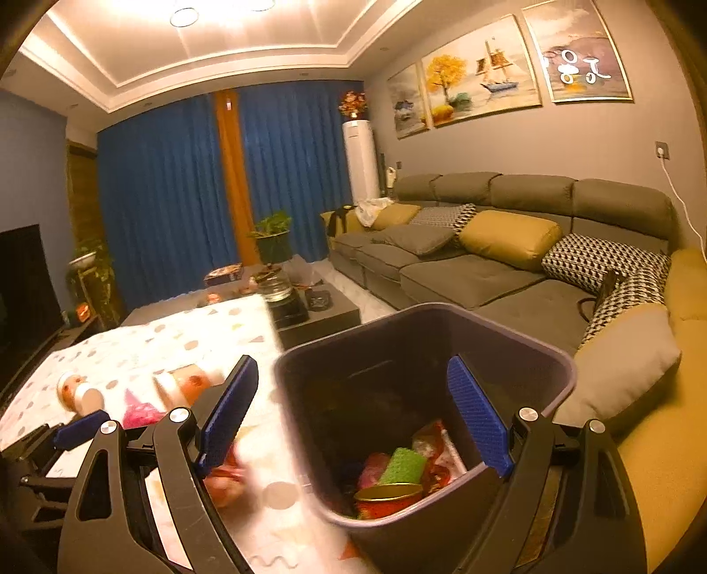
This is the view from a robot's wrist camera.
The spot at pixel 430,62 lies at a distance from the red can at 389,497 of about 293 cm.
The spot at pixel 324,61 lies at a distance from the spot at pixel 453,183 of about 219 cm.
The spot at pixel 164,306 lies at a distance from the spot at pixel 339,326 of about 266 cm.
